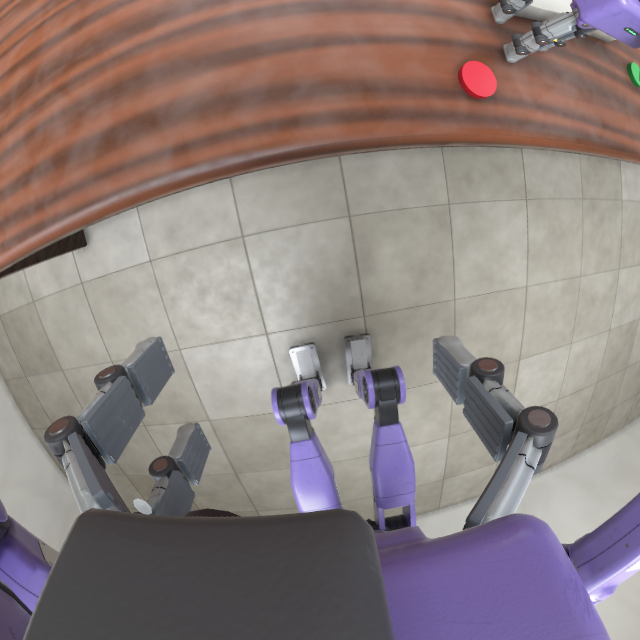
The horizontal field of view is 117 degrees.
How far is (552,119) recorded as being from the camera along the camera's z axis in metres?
0.24

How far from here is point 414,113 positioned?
24.6 centimetres

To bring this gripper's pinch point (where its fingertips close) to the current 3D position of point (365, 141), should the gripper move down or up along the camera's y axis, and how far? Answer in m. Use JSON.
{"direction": "up", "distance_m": 0.198}

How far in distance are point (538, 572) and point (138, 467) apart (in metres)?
1.89

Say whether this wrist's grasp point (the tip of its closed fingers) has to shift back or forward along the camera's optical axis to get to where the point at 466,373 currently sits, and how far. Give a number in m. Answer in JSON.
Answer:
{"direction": "back", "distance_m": 0.032}

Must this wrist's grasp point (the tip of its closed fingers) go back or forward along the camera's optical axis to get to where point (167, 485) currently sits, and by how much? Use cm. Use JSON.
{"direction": "back", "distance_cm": 3.5}

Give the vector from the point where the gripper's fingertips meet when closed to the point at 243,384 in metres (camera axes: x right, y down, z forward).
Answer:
(-0.299, 0.228, 1.057)

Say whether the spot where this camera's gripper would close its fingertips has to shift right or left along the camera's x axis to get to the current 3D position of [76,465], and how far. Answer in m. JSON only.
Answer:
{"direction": "left", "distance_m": 0.058}

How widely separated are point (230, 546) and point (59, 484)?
2471 millimetres

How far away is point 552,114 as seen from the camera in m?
0.24

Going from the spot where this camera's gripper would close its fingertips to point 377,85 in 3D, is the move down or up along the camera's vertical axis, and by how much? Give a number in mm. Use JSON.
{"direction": "up", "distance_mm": 251}

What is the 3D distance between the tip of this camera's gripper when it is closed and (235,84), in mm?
271

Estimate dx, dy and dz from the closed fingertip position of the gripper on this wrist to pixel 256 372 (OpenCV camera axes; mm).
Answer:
(-240, 175, 1038)

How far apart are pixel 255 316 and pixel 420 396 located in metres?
0.77

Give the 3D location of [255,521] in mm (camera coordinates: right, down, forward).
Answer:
(-5, 17, 22)

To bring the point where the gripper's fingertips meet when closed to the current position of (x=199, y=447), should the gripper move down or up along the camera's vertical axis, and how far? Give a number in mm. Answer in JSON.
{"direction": "down", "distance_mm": 39}

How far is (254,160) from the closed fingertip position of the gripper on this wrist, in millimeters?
218

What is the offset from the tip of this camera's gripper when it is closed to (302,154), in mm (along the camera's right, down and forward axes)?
(-10, -185, 115)

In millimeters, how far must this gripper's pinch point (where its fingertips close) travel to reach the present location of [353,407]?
1184

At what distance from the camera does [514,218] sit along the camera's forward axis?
1.00 meters
